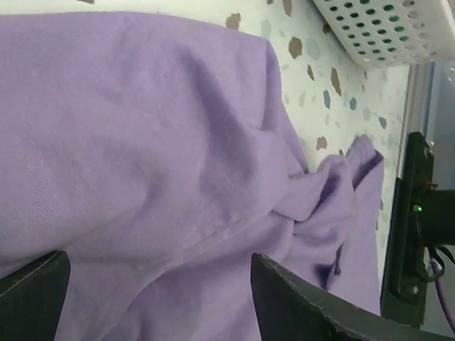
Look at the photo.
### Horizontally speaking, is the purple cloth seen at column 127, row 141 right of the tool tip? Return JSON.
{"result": false}

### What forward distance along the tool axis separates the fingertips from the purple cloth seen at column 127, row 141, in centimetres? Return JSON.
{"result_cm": 5}

